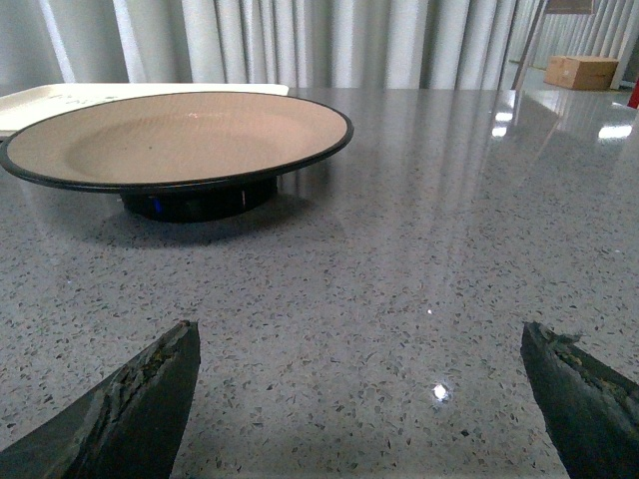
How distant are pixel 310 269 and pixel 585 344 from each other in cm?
12.9

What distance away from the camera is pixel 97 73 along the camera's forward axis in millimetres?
694

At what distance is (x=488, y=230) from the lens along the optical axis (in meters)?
0.254

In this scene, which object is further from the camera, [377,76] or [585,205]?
[377,76]

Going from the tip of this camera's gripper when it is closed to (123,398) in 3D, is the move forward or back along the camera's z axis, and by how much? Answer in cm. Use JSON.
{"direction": "back", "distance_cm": 3.0}

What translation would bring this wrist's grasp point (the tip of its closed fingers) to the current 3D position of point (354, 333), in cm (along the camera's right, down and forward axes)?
(0.7, 1.6, 7.0)

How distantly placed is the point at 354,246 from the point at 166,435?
0.536 feet

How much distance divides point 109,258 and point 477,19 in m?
0.672

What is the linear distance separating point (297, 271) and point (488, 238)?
12.2 cm

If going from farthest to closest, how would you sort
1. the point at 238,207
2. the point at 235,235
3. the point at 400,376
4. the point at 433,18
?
the point at 433,18
the point at 238,207
the point at 235,235
the point at 400,376

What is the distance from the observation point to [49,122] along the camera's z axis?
28.7 centimetres

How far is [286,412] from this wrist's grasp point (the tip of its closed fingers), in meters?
0.054

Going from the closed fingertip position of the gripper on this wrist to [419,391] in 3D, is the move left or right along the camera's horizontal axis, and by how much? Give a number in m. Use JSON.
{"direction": "right", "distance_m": 0.029}

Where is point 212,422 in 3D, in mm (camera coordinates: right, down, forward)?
(-36, 60, 132)

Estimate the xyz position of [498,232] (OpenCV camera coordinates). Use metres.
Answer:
(0.113, -0.008, 0.251)

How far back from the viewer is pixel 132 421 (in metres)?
0.071

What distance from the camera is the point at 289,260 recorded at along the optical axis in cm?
21.9

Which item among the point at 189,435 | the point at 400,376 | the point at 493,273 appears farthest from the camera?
the point at 493,273

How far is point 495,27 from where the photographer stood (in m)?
0.643

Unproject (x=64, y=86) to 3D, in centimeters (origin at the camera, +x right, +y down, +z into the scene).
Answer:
(-39.4, -24.4, 60.7)

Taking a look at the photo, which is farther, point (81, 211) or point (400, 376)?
point (81, 211)

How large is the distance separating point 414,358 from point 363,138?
320 mm

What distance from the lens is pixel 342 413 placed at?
13.6cm

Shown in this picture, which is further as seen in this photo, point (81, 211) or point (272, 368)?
point (81, 211)

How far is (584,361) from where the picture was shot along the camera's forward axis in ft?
0.268

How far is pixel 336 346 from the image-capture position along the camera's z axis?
163 mm

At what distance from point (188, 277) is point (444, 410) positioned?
5.32 inches
